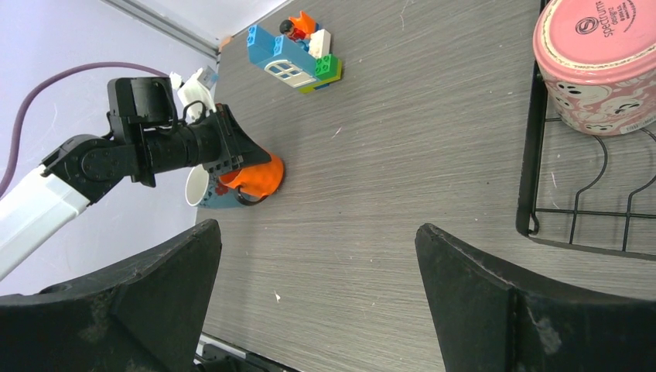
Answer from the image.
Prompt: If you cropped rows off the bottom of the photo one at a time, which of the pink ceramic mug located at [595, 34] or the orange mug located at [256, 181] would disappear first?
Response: the orange mug

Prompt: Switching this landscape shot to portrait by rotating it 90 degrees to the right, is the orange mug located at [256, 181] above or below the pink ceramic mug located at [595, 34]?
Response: above

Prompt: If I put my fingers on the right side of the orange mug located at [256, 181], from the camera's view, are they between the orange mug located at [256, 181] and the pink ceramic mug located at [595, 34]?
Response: yes

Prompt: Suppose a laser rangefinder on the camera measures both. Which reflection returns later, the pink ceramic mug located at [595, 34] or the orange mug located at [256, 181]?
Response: the orange mug

